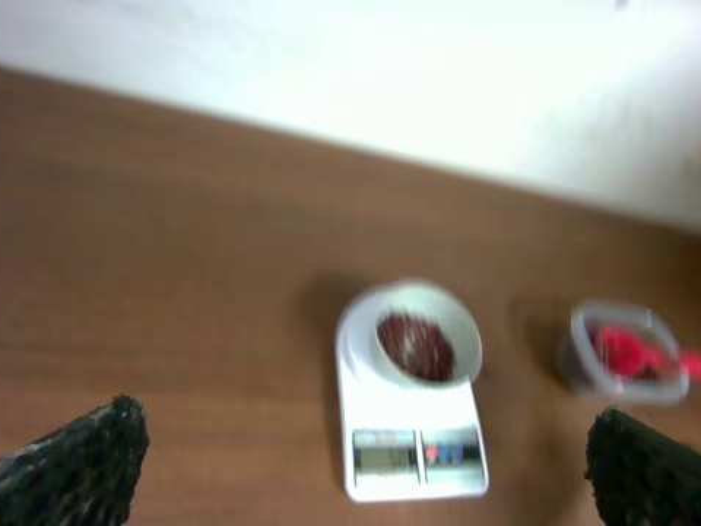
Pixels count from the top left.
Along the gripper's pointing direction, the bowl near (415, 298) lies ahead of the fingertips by three hundred eighty-eight millimetres.
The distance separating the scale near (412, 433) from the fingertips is four hundred ten millimetres.
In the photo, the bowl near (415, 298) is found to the right of the gripper.
